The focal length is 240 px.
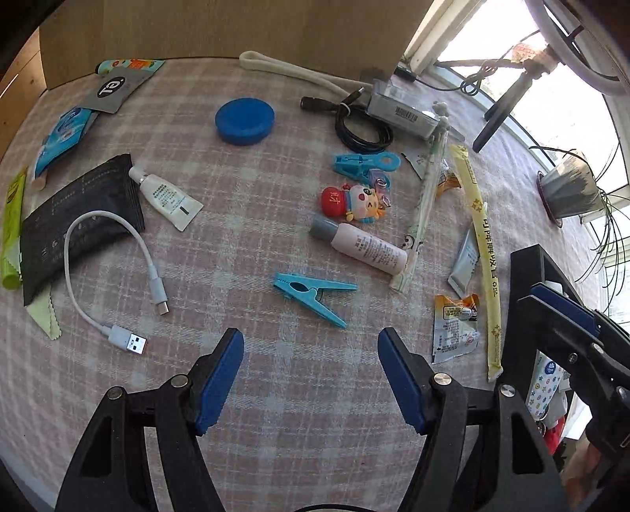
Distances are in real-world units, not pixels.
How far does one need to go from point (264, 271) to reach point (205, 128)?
0.441ft

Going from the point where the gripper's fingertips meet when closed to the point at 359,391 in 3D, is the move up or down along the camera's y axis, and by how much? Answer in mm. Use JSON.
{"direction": "down", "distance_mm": 55}

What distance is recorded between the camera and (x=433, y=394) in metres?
0.067

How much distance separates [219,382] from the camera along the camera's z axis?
3.26 inches

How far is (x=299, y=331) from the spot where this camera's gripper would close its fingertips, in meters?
0.028

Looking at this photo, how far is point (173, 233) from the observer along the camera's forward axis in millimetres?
147

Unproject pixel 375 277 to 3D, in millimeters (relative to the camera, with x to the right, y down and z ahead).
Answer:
(47, 8, 177)

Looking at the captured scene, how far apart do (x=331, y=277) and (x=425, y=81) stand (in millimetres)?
364

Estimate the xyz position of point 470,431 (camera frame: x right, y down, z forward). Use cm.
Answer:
(17.1, 17.7, 17.4)

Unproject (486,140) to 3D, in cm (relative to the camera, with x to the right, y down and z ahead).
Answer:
(24.5, -17.8, 24.0)

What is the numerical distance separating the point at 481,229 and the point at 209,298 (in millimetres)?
245

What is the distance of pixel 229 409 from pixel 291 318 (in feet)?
0.251

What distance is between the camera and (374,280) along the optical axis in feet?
0.578

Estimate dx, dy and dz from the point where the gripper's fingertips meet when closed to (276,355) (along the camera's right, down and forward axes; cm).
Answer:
(-2.3, 2.2, 1.9)

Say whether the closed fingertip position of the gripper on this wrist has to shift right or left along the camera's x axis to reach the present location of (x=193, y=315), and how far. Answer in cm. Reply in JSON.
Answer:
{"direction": "left", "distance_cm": 7.6}

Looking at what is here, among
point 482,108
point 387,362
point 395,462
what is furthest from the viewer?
point 482,108

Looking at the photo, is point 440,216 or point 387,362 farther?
point 440,216

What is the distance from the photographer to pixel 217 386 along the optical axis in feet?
0.264

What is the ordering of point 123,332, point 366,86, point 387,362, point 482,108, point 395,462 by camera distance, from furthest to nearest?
1. point 482,108
2. point 366,86
3. point 395,462
4. point 123,332
5. point 387,362

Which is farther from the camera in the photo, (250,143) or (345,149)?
(345,149)

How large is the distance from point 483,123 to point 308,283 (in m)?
0.434

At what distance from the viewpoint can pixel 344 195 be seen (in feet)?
0.552

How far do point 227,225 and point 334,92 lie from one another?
0.607 feet

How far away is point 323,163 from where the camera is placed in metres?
0.186

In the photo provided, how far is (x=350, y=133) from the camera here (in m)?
0.190

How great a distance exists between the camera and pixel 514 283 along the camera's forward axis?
0.219 metres

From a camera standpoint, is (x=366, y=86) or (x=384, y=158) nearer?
(x=384, y=158)
